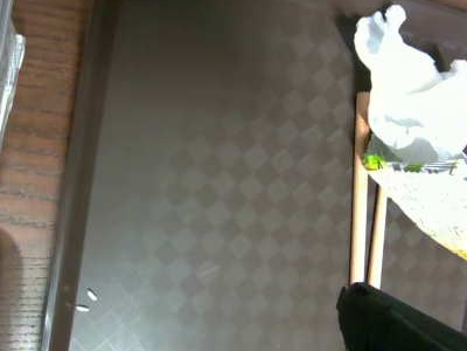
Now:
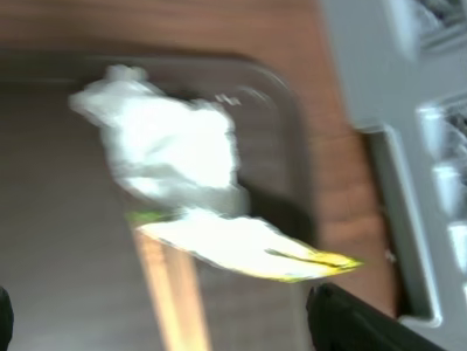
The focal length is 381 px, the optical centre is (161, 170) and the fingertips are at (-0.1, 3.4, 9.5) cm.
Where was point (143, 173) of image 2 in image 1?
[388, 121]
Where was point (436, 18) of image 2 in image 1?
out of view
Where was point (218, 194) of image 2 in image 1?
[453, 160]
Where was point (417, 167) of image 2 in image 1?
out of view
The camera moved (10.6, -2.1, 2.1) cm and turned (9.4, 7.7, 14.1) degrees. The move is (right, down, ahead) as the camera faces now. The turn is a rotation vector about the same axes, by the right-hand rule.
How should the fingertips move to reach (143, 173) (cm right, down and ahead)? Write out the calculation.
In image 1: (388, 121)
Lens distortion: small
Corrected for the turn = (388, 121) rotated by (-9.4, -7.7, -14.1) degrees = (311, 141)
Parallax in x = 311 - 143 = 168 px
Pixels from centre = 311 - 161 = 150 px
Depth = (focal length * move right - pixels from centre * move ahead) / parallax = (381 * 10.6 - 150 * 2.1) / 168 = (4038.6 - 315) / 168 = 3723.6 / 168 = 22.2 cm
Right of the camera = (x - centre x) * depth / focal length = (143 - 161) * 22.2 / 381 = -1.0 cm
Down from the camera = (y - centre y) * depth / focal length = (173 - 170) * 22.2 / 381 = 0.2 cm
From the fingertips = (right, down, depth) - fingertips = (-1.0, 0.2, 22.2) - (-0.1, 3.4, 9.5) = (-0.9, -3.2, 12.7) cm
Would closing now pinch that exact spot? no
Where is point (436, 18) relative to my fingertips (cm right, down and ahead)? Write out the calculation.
In image 1: out of view, so can't triangulate
Depth: about 24.0 cm
Right of the camera: about 17.6 cm
Down from the camera: about -9.7 cm
From the fingertips = (right, down, depth) - fingertips = (17.6, -9.7, 24.0) - (-0.1, 3.4, 9.5) = (17.7, -13.1, 14.5) cm
Would closing now pinch that exact spot? no
